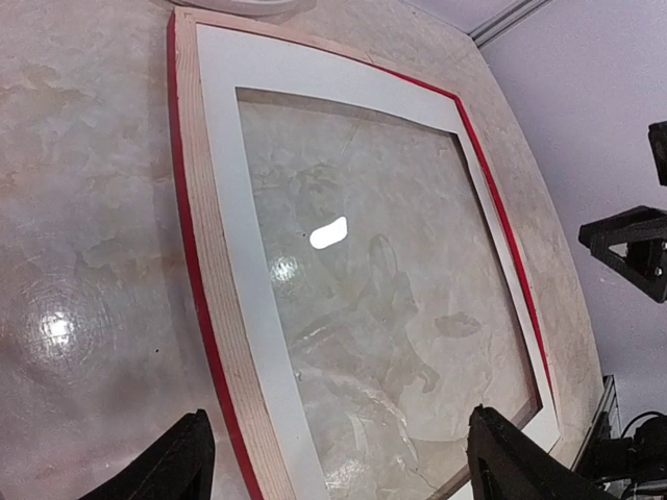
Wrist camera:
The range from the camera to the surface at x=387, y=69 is 31cm.
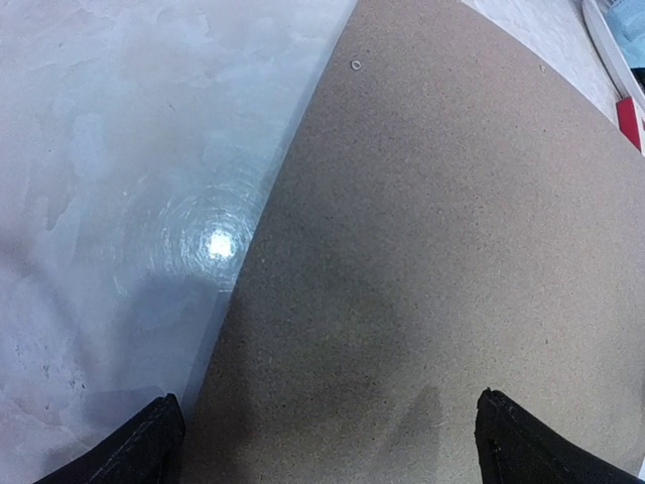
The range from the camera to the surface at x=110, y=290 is 10cm.
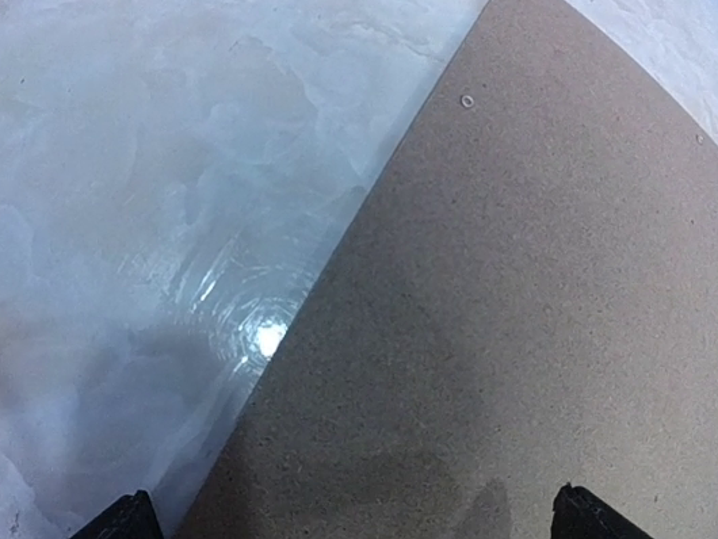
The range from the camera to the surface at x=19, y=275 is 10cm.
